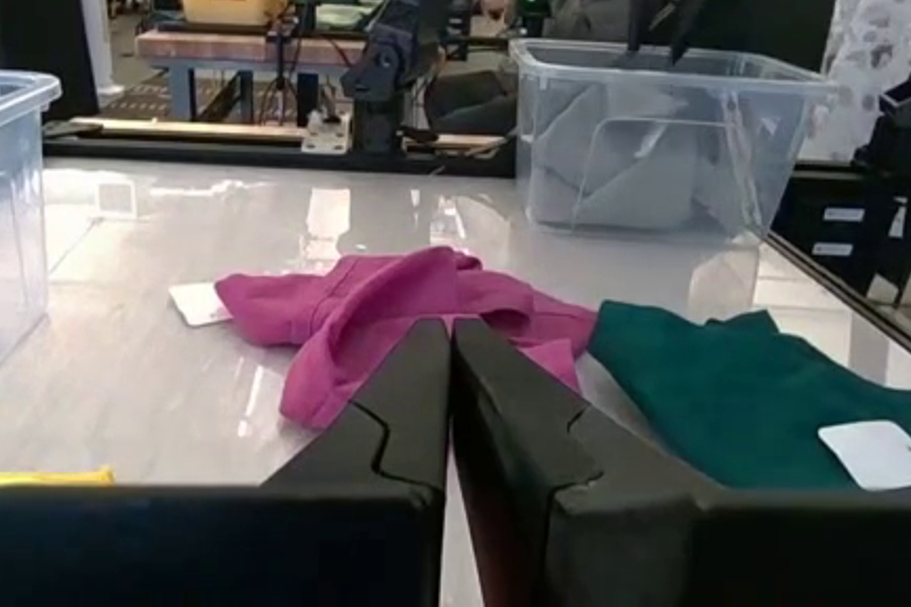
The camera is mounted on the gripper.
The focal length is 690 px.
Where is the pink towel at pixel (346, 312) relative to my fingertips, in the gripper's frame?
left by 3.4 cm, then down by 10.6 cm, then forward by 22.8 cm
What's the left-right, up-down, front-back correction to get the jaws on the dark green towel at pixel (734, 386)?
right by 17.6 cm, then down by 14.8 cm, then forward by 22.3 cm
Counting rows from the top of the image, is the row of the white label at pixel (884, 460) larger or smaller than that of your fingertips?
larger
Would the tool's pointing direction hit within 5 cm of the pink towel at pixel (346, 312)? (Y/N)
N
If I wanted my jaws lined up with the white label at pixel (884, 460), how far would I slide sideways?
right by 23.2 cm
